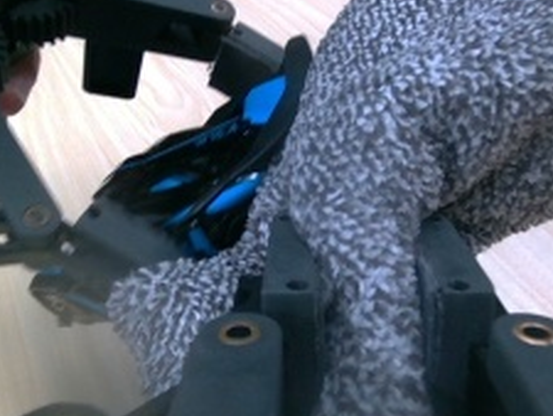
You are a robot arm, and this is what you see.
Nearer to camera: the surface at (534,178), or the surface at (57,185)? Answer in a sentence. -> The surface at (534,178) is nearer the lens.
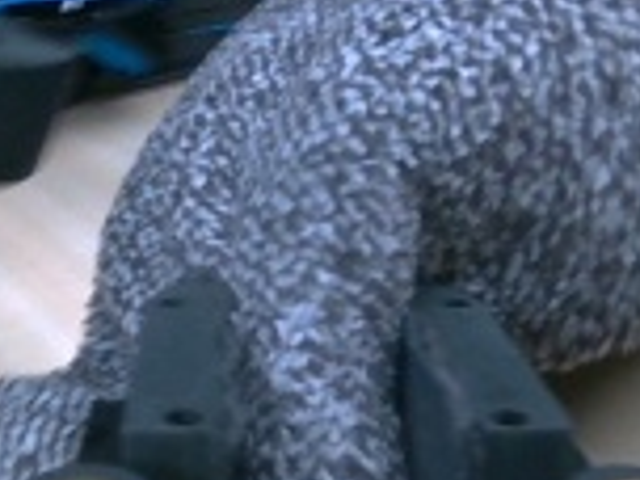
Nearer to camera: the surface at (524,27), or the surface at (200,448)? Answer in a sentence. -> The surface at (200,448) is nearer the lens.
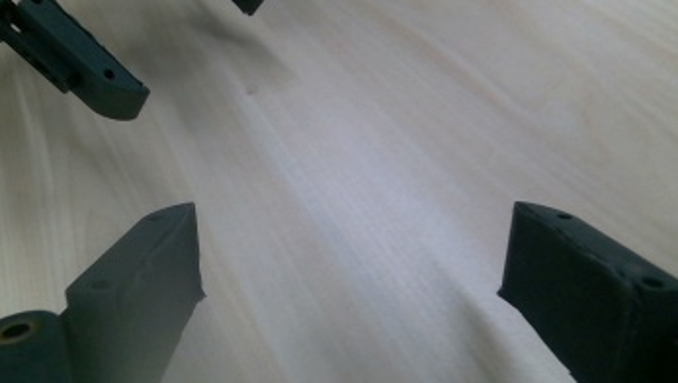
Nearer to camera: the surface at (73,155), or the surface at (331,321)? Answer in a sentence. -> The surface at (331,321) is nearer the lens.
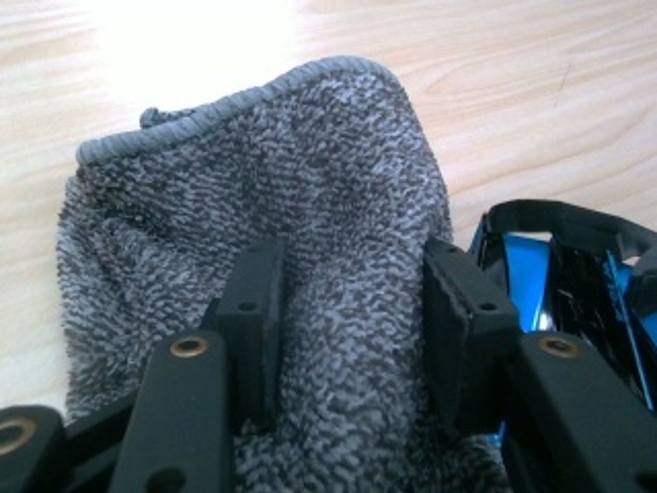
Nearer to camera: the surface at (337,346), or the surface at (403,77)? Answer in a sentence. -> The surface at (337,346) is nearer the lens.
